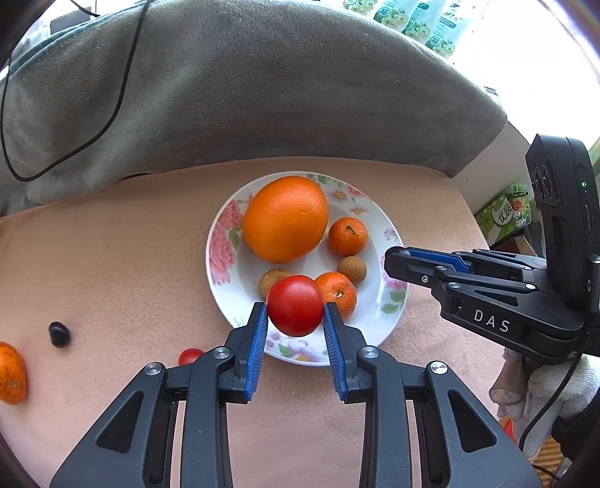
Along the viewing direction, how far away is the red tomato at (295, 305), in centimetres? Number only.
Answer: 11.1
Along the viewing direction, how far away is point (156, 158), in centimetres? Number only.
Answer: 17.8
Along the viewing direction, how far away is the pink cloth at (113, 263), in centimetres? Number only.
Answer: 16.8
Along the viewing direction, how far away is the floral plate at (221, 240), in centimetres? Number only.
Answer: 18.0
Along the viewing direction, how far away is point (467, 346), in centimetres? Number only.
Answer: 20.8
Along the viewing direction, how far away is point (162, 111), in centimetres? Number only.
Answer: 13.7
